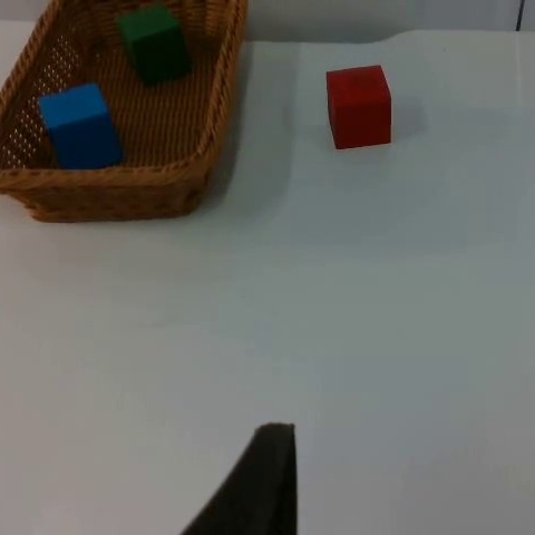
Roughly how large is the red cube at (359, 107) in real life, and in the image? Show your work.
True size ≈ 6.7 cm
Endpoints: (355, 68), (364, 145)
Size in the image = √((364 − 355)² + (145 − 68)²) = 78 px
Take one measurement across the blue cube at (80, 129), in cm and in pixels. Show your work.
True size ≈ 4.9 cm
Endpoints: (51, 140), (110, 119)
Size in the image = √((110 − 51)² + (140 − 119)²) = 63 px
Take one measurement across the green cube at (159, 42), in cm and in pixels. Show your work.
True size ≈ 5.4 cm
Endpoints: (127, 54), (182, 35)
Size in the image = √((182 − 127)² + (54 − 35)²) = 58 px
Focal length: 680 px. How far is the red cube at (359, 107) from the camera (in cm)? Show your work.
Distance = focal length × true size ÷ size in the image = 680 × 6.7 ÷ 78 = 58.4 cm
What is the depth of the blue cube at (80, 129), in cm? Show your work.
Distance = focal length × true size ÷ size in the image = 680 × 4.9 ÷ 63 = 52.9 cm
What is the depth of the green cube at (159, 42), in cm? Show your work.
Distance = focal length × true size ÷ size in the image = 680 × 5.4 ÷ 58 = 63.3 cm
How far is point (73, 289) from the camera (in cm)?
51.8
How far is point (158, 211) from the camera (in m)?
0.551
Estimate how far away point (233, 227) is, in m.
0.551
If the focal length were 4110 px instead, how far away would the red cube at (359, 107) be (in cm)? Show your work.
Distance = focal length × true size ÷ size in the image = 4110 × 6.7 ÷ 78 = 353.0 cm
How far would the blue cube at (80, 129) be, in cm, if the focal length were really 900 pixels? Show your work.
Distance = focal length × true size ÷ size in the image = 900 × 4.9 ÷ 63 = 70.0 cm
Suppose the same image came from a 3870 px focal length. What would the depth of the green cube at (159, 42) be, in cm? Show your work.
Distance = focal length × true size ÷ size in the image = 3870 × 5.4 ÷ 58 = 360.3 cm
